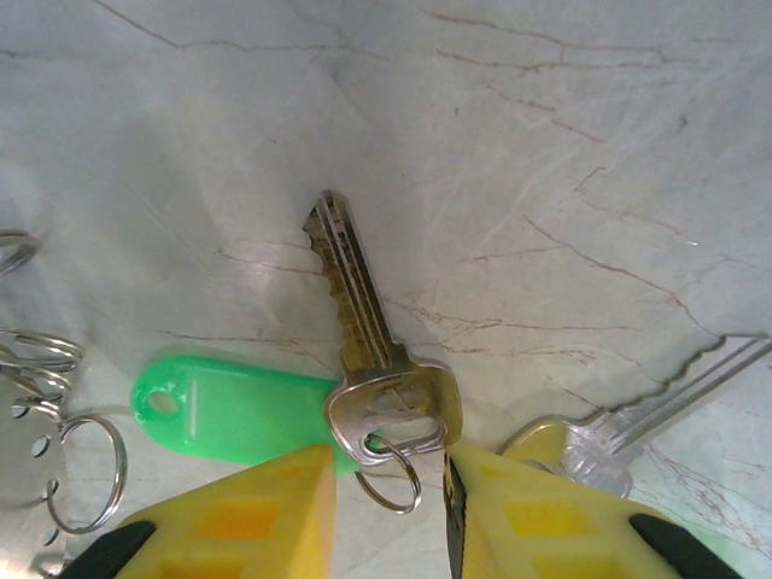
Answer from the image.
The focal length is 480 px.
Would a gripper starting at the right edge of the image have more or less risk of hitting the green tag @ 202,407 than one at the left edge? less
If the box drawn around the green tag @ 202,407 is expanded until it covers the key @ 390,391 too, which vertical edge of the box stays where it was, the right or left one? left
